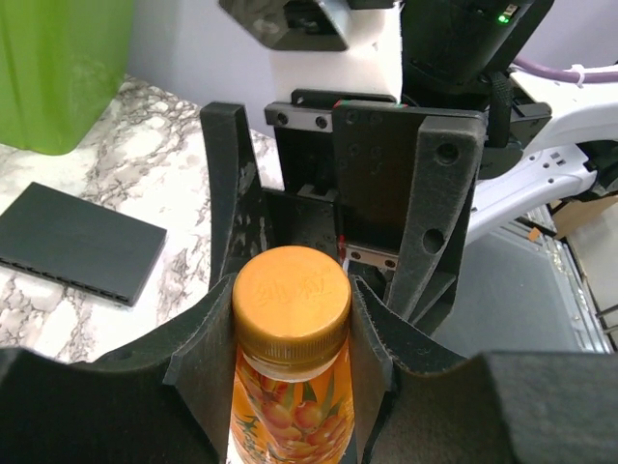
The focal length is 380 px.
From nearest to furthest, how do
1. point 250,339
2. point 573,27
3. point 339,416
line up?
point 250,339 < point 339,416 < point 573,27

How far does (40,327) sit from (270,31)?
381 mm

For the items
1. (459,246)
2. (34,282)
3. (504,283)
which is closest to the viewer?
(459,246)

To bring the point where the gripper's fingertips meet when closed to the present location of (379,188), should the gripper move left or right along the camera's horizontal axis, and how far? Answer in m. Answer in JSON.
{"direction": "right", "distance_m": 0.037}

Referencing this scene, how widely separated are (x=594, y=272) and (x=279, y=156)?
2.552 m

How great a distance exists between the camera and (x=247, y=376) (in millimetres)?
128

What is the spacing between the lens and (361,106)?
15.2 cm

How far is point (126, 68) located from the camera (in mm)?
666

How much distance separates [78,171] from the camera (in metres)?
0.494

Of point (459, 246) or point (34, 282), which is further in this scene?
point (34, 282)

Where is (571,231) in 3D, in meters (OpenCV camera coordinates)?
(1.617, -0.033, 2.338)

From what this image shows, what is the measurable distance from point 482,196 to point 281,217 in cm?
32.2

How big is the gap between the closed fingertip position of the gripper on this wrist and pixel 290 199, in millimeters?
63

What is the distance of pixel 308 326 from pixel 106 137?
55.1 cm

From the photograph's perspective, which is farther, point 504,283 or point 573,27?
point 504,283

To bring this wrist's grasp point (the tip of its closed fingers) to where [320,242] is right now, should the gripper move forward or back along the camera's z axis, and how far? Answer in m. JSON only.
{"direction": "forward", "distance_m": 0.055}

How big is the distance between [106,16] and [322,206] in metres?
0.453

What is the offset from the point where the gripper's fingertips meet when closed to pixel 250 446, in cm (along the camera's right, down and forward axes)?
(-1.9, 6.9, 0.9)

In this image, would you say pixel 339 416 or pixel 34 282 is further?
pixel 34 282

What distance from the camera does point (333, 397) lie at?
133 mm

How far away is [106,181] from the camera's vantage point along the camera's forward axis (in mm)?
503

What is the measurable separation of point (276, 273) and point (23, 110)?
465 millimetres

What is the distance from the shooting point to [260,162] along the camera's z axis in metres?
0.649

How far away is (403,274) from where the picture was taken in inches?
5.91

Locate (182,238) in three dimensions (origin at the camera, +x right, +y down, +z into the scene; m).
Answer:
(-0.172, 0.002, 0.501)

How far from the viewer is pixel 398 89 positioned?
0.158m

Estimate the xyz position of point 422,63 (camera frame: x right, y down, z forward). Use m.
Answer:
(0.057, -0.090, 0.195)
